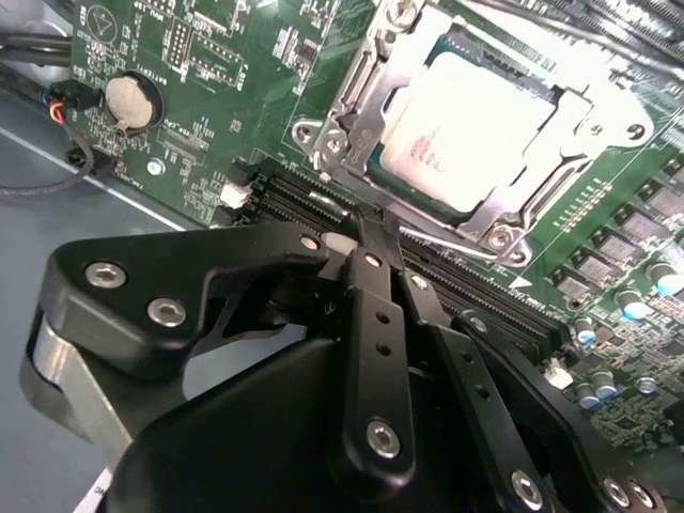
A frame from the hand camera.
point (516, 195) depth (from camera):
5.7 inches
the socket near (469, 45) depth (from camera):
5.0 inches
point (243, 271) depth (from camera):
3.6 inches
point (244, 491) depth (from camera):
2.1 inches
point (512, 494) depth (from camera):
2.5 inches
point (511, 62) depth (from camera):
5.0 inches
